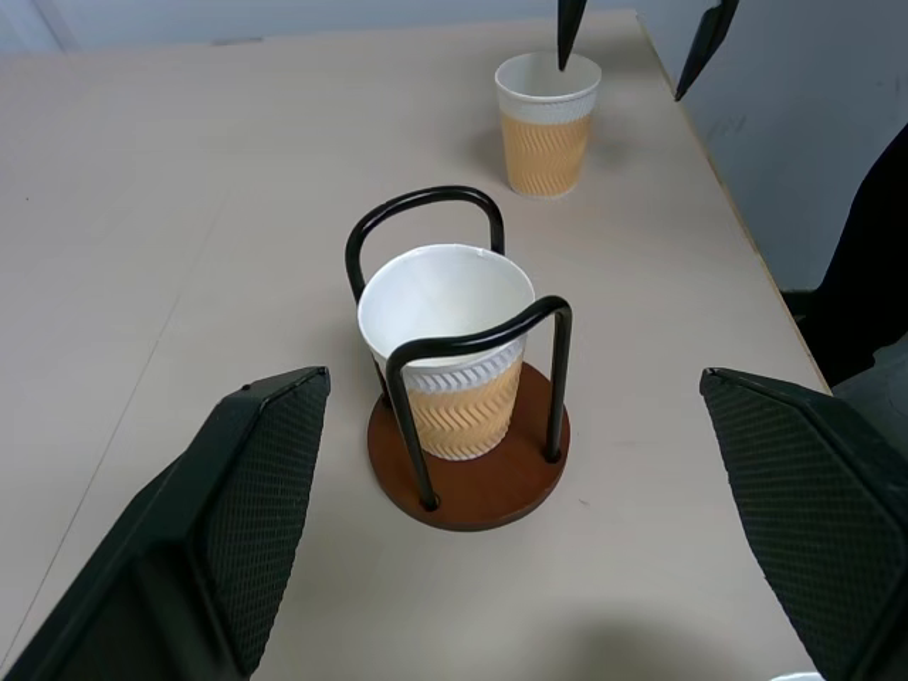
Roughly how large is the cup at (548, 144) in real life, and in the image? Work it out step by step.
Actual size: about 9.9 cm
Edge pixels: (548, 53), (548, 197)
Size in the image = 197 - 53 = 144 px
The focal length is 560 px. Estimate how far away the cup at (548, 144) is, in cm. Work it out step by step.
Depth = focal length * actual size / size in the image = 560 * 9.9 / 144 = 38.5 cm
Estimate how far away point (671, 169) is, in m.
0.428
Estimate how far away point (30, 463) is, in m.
0.300
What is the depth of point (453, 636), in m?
0.237
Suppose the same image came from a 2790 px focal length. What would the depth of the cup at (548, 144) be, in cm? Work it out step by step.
Depth = focal length * actual size / size in the image = 2790 * 9.9 / 144 = 191.8 cm
